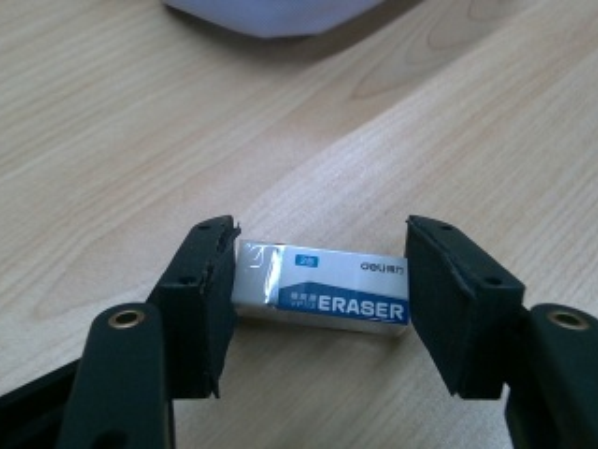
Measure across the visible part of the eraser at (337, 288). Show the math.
Actual span ~ 3.9 cm
Endpoints: (235, 277), (407, 297)
Span in pixels = sqrt((407 - 235)**2 + (297 - 277)**2) = 173 px
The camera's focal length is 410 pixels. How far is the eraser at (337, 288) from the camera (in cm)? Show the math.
Distance = focal length * actual span / span in pixels = 410 * 3.9 / 173 = 9.2 cm
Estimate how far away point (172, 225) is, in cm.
12.7
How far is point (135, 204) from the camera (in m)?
0.131
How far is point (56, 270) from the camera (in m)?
0.119
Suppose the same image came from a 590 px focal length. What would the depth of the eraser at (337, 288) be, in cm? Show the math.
Distance = focal length * actual span / span in pixels = 590 * 3.9 / 173 = 13.3 cm
